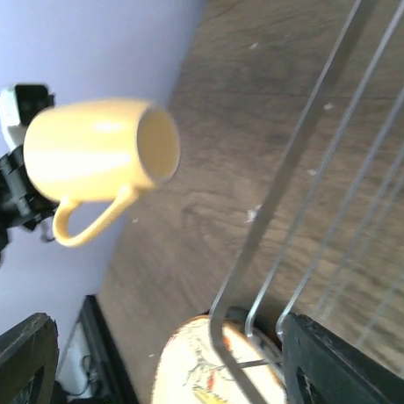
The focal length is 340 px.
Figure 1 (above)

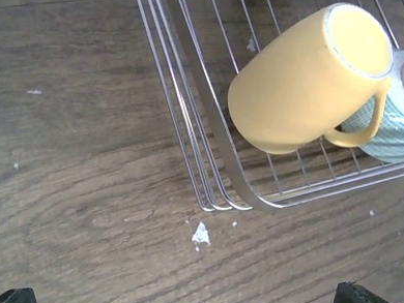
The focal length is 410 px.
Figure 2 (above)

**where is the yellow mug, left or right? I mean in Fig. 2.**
Right.

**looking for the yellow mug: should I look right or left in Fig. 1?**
Left.

